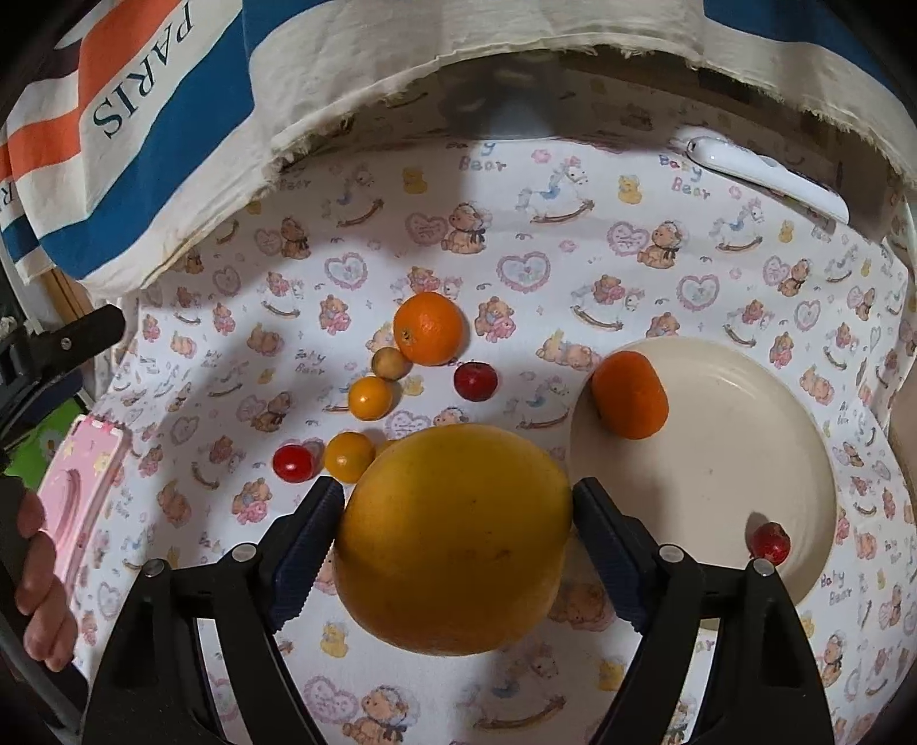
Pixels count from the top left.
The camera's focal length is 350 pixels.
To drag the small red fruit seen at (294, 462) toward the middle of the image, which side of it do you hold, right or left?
Right.
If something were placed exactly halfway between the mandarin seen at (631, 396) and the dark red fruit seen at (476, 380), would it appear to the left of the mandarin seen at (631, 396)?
Yes.
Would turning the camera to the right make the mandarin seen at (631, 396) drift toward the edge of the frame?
No.
